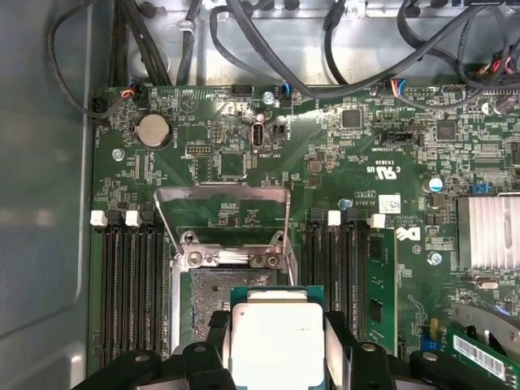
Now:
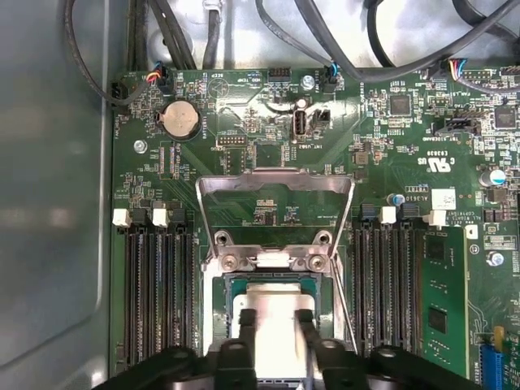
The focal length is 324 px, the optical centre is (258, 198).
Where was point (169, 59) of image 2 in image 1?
[146, 75]
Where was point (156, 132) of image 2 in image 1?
[132, 142]
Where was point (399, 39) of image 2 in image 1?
[355, 57]
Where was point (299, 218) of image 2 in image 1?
[259, 220]
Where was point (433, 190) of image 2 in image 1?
[380, 196]
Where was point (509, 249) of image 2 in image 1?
[447, 250]
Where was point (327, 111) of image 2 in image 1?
[283, 125]
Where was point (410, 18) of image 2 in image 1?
[366, 38]
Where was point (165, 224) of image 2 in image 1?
[137, 225]
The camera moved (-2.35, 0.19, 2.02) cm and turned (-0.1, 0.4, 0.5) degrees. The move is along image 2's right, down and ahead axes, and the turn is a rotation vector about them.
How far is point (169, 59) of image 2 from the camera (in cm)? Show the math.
Same point in image 1: (146, 75)
Lens distortion: small
With the camera's turn undone = (146, 75) rotated by (0.1, -0.4, -0.5) degrees = (142, 75)
Parallax in x = 142 - 169 = -27 px
Pixels from centre = 142 - 258 = -116 px
Depth = (focal length × move right - pixels from centre × move ahead) / parallax = (324 × (-2.35) - (-116) × 2.02) / (-27) = (-761.4 - (-234.32)) / (-27) = -527.08 / (-27) = 19.5 cm
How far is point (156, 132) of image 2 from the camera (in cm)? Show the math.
Same point in image 1: (132, 142)
Lens distortion: small
With the camera's turn undone = (132, 142) rotated by (0.1, -0.4, -0.5) degrees = (129, 142)
Parallax in x = 129 - 156 = -27 px
Pixels from centre = 129 - 258 = -129 px
Depth = (focal length × move right - pixels from centre × move ahead) / parallax = (324 × (-2.35) - (-129) × 2.02) / (-27) = (-761.4 - (-260.58)) / (-27) = -500.82 / (-27) = 18.5 cm
